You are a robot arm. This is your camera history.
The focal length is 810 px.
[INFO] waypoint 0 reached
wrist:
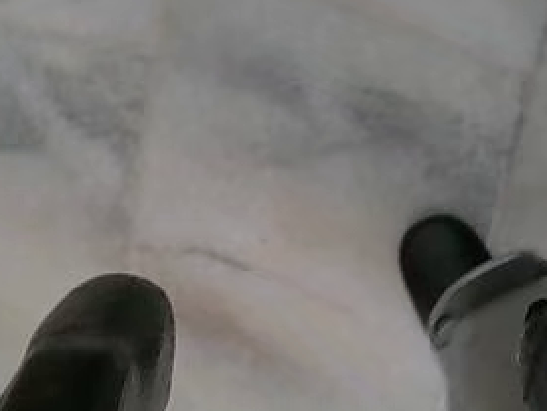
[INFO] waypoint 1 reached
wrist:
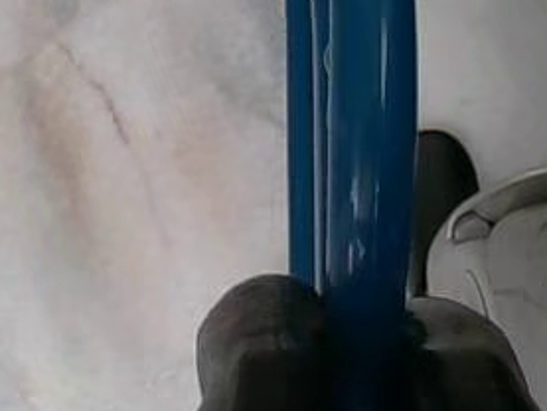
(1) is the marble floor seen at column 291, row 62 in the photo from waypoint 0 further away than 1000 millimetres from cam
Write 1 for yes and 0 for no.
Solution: 0
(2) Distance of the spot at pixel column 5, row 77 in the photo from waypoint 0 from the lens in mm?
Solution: 651 millimetres
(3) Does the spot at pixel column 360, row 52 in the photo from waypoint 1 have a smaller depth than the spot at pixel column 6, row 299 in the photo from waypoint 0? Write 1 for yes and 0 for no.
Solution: 1
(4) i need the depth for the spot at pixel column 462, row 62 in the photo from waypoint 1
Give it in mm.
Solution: 609 millimetres
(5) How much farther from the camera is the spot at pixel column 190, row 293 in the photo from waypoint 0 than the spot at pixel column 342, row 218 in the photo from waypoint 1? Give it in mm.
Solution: 572 millimetres
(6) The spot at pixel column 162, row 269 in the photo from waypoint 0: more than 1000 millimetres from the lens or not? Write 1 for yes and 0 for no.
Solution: 0
